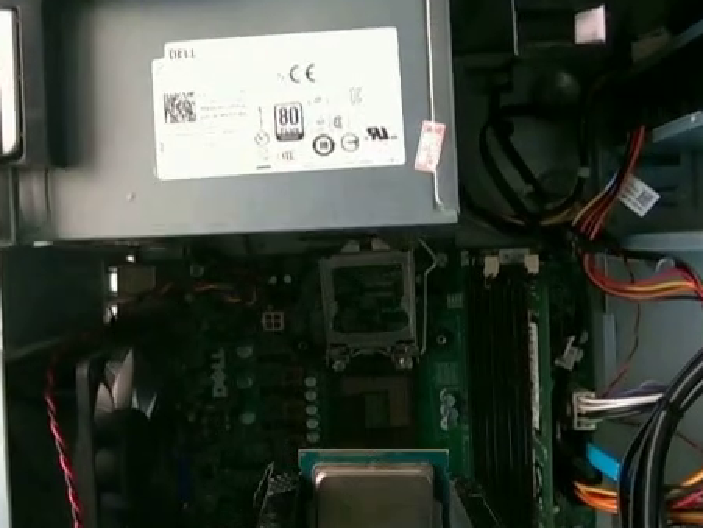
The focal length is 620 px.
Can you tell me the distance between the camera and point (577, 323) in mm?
328

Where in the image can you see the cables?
(666, 405)

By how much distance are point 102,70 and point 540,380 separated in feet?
0.796

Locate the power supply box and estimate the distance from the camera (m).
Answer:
[247, 106], 0.193 m

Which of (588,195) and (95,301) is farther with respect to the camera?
(588,195)

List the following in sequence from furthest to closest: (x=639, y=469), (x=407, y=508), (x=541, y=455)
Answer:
(x=541, y=455) → (x=639, y=469) → (x=407, y=508)

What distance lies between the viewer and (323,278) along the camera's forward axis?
33.6 centimetres

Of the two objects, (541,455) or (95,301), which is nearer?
(95,301)

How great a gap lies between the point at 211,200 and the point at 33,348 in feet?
0.290

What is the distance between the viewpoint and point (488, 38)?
12.62 inches

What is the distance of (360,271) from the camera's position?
335 mm

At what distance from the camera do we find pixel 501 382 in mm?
333

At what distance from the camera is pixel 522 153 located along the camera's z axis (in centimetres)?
34.6

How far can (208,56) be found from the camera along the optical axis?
0.192 m

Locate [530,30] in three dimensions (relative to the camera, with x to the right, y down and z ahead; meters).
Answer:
(0.058, -0.075, 0.197)

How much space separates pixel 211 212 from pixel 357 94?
2.33 inches

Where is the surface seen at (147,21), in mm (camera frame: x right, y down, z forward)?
(-65, -77, 192)

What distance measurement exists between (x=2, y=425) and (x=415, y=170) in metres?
0.146

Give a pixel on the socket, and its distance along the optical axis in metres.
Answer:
[370, 408], 0.336 metres

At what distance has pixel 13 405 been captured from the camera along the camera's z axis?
186mm
